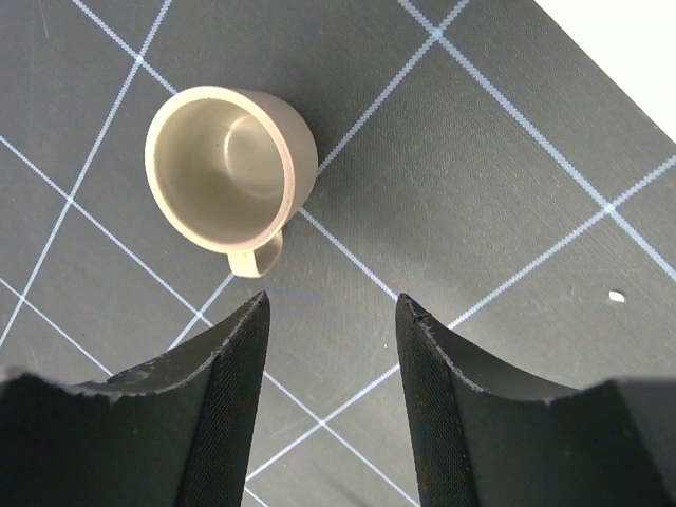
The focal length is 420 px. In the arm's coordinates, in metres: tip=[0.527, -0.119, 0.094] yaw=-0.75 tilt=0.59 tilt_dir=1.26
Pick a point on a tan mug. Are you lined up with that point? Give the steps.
Tan mug: pixel (230, 153)
Spot straight below the gripper: (373, 240)
Offset right in the picture ≈ -0.077 m
Offset up in the picture ≈ 0.043 m
Picture right, in the arm's axes = (cos(yaw), sin(yaw)) = (cos(-0.75), sin(-0.75)) = (0.732, -0.682)
Picture up, in the arm's axes = (-sin(yaw), cos(yaw)) = (0.682, 0.732)
Move = offset right × picture right + offset up × picture up = -0.077 × (0.732, -0.682) + 0.043 × (0.682, 0.732) = (-0.027, 0.084) m
Goal = tip + move = (0.527, -0.119) + (-0.027, 0.084) = (0.500, -0.035) m
Length of the move = √((-0.027)² + 0.084²) = 0.088 m
Lined up (within 0.02 m)? 0.088 ≥ 0.02, so no
